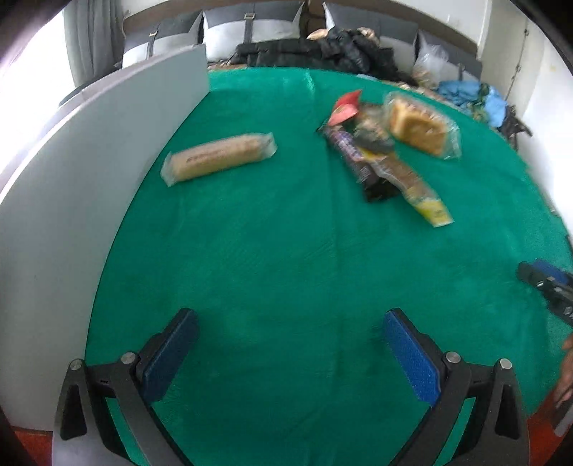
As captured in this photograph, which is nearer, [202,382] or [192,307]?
[202,382]

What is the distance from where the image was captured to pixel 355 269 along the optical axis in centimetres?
13.6

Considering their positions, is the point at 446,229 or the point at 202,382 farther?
the point at 446,229

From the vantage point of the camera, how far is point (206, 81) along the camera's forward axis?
287 millimetres

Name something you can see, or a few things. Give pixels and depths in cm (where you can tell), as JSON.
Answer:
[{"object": "bagged bread loaf", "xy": [419, 125], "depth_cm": 20.6}, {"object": "dark wrapped bar", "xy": [353, 157], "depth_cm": 17.5}, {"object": "white box wall", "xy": [89, 172]}, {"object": "red sachet", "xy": [345, 107], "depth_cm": 22.2}, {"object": "yellow-ended packet", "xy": [411, 182], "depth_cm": 16.2}, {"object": "green cloth", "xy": [286, 251], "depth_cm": 14.1}]

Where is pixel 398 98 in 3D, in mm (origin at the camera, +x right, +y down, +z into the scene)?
(139, -191, 213)

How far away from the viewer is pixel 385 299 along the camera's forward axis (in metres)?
0.12

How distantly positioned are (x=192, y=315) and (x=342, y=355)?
84 mm

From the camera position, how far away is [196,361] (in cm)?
10.1

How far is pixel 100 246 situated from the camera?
0.393 ft

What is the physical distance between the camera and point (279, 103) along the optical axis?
27.6 cm

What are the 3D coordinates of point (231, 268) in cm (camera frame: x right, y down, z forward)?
(-3.6, 1.3, 13.3)

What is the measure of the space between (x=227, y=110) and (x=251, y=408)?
0.33 metres

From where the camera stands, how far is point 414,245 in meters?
0.15

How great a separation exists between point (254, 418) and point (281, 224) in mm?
122

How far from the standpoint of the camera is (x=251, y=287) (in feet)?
0.42

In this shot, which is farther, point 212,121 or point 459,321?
point 212,121

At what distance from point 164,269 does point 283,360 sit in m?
0.10
